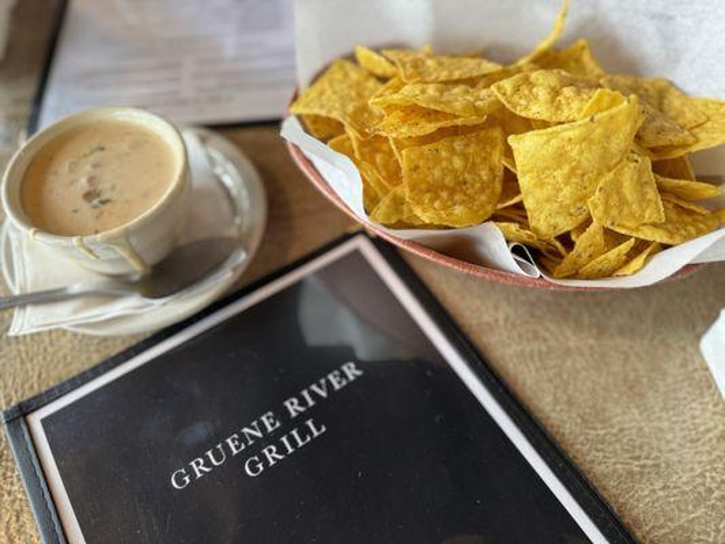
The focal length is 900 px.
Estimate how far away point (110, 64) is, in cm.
55.9
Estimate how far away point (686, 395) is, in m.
0.42
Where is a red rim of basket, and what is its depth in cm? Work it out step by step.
Pixel: (438, 256)
Edge pixels: (287, 146), (683, 276)
Span in the image = √((683 - 287)² + (276 - 146)²) = 417 px
Real span ≈ 19.5 cm
Distance from the camera = focal length × real span / span in the image = 900 × 19.5 / 417 = 42.1 cm
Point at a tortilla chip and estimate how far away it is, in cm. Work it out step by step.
Pixel: (570, 165)
Edge pixels: (528, 212), (635, 97)
Span in the image = √((635 - 528)² + (212 - 97)²) = 157 px
Real span ≈ 6.8 cm
Distance from the camera = focal length × real span / span in the image = 900 × 6.8 / 157 = 39.0 cm
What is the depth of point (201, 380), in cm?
42.1
